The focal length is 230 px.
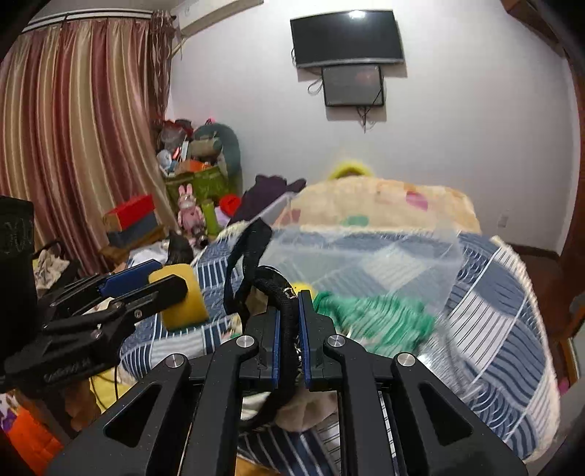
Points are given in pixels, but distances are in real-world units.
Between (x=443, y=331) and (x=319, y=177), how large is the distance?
1.592m

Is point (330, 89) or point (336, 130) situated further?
point (336, 130)

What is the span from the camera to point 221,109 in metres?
1.634

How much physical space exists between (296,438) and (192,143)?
202.3cm

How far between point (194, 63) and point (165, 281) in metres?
2.280

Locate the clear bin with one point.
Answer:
(366, 256)

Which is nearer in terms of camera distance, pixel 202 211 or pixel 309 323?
pixel 309 323

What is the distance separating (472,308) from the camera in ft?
0.572

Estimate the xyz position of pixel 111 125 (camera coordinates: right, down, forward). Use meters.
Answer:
(-1.340, -0.907, 1.160)

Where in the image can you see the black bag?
(271,289)

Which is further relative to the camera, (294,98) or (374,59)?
(294,98)

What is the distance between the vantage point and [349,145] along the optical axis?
1.431 m

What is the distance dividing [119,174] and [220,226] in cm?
112.2

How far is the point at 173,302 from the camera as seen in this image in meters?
0.138

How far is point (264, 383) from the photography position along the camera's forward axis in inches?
2.50

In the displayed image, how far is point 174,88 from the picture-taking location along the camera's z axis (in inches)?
65.21

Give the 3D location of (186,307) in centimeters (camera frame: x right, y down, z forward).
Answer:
(-7.3, 4.6, 15.0)

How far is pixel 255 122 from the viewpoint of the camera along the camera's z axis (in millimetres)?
1598

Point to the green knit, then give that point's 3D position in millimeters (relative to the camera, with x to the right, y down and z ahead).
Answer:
(377, 322), at (70, 61, 158)

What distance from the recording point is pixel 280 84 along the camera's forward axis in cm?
136.7
